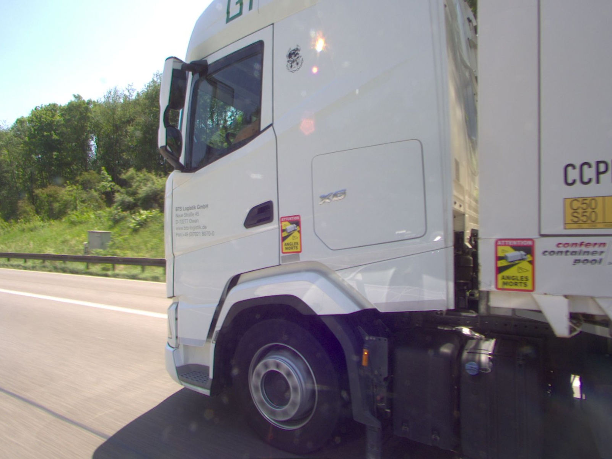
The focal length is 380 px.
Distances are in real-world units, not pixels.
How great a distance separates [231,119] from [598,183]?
2.07 meters

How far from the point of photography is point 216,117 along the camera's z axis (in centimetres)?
253

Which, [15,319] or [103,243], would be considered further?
[103,243]

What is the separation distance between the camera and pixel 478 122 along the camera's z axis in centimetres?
204

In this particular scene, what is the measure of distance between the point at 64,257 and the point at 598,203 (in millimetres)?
20246

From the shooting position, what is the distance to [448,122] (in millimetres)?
2113

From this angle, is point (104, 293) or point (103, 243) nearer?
point (104, 293)

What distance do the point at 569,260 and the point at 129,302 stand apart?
28.7 ft

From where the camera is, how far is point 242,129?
9.67 ft

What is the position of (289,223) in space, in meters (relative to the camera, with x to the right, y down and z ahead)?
(-0.12, -0.04, 2.61)

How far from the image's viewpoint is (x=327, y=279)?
251 centimetres

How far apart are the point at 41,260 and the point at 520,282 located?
2316 cm

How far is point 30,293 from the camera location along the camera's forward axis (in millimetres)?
9775

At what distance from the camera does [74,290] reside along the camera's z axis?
10466mm

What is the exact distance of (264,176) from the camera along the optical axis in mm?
2732

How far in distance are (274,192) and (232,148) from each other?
541 mm

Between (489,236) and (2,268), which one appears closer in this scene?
(489,236)

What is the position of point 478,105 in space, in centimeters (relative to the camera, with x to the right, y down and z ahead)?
(91, -63, 205)

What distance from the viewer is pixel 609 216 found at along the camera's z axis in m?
1.74

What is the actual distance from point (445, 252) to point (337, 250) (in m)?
0.65

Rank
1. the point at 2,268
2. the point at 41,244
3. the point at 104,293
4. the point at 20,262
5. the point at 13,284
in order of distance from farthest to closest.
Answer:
1. the point at 41,244
2. the point at 20,262
3. the point at 2,268
4. the point at 13,284
5. the point at 104,293

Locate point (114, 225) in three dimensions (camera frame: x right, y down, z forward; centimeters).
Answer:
(-1206, -23, 2323)

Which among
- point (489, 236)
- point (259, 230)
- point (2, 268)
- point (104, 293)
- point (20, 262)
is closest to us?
point (489, 236)
